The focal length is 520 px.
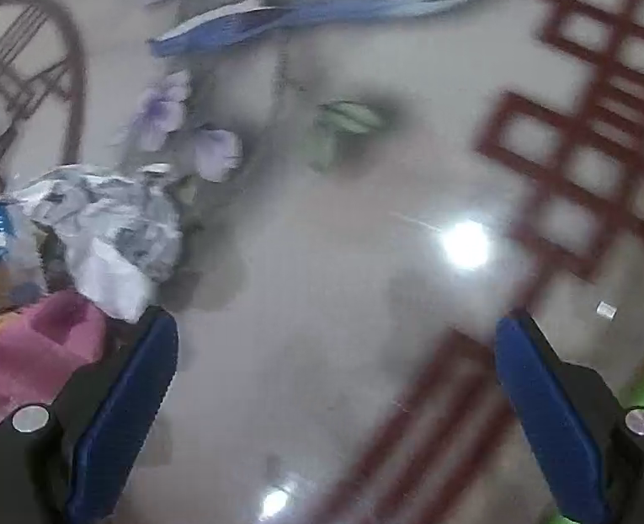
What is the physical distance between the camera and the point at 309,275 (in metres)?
0.223

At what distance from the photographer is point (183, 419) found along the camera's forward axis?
221mm

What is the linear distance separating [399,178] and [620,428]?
0.167 m

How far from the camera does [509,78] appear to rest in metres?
0.221

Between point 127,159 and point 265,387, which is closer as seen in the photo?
point 265,387

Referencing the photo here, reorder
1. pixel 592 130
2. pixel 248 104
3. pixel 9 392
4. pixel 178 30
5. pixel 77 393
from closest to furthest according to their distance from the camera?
pixel 77 393 < pixel 9 392 < pixel 592 130 < pixel 248 104 < pixel 178 30

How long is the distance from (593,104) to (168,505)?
26.6 centimetres

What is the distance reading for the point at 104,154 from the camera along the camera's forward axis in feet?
0.906

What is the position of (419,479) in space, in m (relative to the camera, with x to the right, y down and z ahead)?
(0.037, 0.086, 0.187)

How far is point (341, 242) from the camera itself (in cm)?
22.3

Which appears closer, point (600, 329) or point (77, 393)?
point (77, 393)

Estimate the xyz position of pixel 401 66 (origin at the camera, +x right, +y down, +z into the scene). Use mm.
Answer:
(39, -95, 239)

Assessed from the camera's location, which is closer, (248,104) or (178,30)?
(248,104)

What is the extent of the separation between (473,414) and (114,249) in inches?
5.93

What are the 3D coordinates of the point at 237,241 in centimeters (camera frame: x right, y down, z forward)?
(-3.9, -0.9, 23.7)

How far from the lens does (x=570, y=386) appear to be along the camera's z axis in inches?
3.32

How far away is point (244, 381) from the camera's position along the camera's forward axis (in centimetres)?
21.8

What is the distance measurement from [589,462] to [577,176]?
163 millimetres

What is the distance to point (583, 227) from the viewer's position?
0.640 ft

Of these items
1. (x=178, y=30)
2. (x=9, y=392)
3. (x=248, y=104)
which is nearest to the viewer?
(x=9, y=392)

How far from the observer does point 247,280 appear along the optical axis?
23.0cm

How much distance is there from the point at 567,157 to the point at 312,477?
0.172 meters

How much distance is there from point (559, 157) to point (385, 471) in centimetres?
15.0
